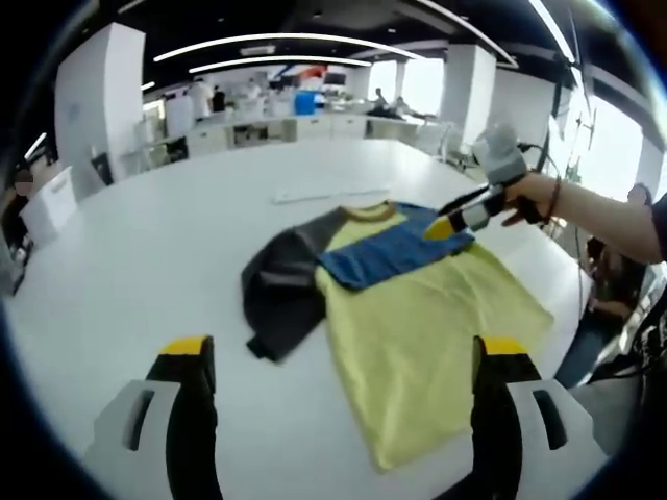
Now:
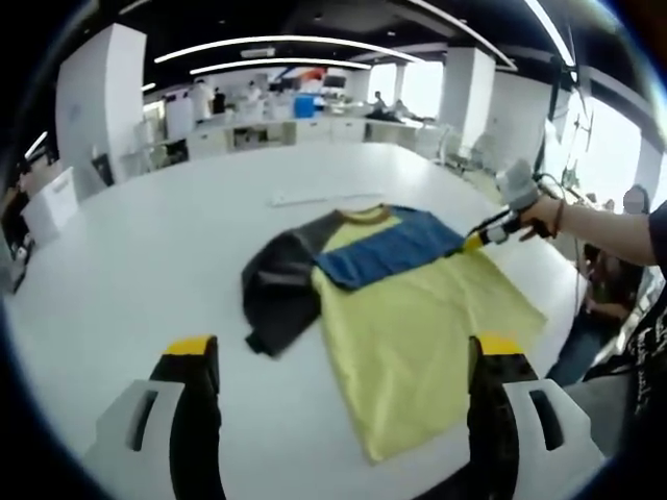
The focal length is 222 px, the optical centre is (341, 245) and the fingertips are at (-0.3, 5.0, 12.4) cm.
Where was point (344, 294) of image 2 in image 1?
[350, 294]
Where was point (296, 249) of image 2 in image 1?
[299, 248]
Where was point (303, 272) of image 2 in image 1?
[307, 272]
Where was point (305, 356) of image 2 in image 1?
[310, 361]
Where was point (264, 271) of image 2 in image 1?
[265, 271]
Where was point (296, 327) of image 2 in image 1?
[300, 330]
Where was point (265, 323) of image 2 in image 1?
[267, 326]
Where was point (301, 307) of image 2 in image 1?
[306, 309]
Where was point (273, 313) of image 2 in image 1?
[276, 315]
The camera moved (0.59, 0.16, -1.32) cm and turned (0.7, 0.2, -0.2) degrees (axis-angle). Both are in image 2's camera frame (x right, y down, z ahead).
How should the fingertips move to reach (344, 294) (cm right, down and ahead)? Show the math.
Match in image 1: (350, 294)
Lens distortion: small
Without the rotation = (350, 294) rotated by (-0.7, -0.2, 0.2) degrees = (349, 297)
Parallax in x = 349 - 344 = 5 px, too small to triangulate
Depth ~ 30.5 cm
Right of the camera ~ 0.3 cm
Down from the camera ~ 6.9 cm
Offset = (right, down, depth) - fingertips = (0.3, 6.9, 30.5) - (-0.3, 5.0, 12.4) = (0.6, 1.9, 18.1) cm
Would the fingertips close on that exact spot? no
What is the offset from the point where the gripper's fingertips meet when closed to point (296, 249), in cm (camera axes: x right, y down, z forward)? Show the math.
Match in image 1: (299, 248)
Lens distortion: small
Without the rotation = (299, 248) rotated by (-0.7, -0.2, 0.2) degrees = (298, 251)
Parallax in x = 298 - 296 = 2 px, too small to triangulate
Depth ~ 36.3 cm
Right of the camera = (x - centre x) * depth / focal length = (296 - 341) * 36.3 / 222 = -7.4 cm
Down from the camera = (y - centre y) * depth / focal length = (249 - 245) * 36.3 / 222 = 0.7 cm
Offset = (right, down, depth) - fingertips = (-7.4, 0.7, 36.3) - (-0.3, 5.0, 12.4) = (-7.1, -4.3, 23.9) cm
Would the fingertips close on that exact spot? no
